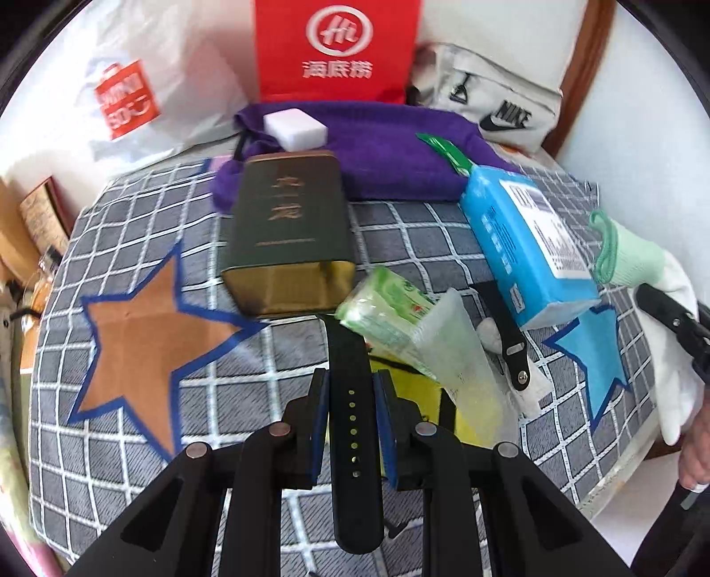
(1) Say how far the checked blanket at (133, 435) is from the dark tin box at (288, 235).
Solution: Close to 17.9 cm.
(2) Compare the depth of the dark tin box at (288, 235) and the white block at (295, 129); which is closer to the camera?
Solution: The dark tin box is nearer.
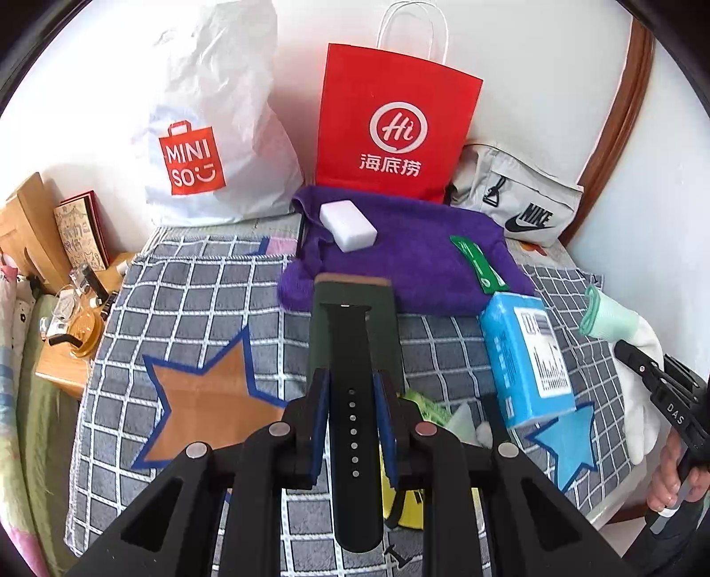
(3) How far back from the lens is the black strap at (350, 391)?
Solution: I'd say 11.3 cm.
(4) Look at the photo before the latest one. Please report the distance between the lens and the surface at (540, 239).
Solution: It's 18.1 cm away.
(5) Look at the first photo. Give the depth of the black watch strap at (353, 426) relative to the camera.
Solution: I'd say 10.2 cm.
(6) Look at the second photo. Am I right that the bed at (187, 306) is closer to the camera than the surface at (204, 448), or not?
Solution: no
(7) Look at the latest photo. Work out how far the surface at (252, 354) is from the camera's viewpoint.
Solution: Close to 26.5 cm.
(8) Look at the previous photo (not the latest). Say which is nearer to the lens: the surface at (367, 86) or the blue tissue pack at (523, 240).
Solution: It's the blue tissue pack at (523, 240).
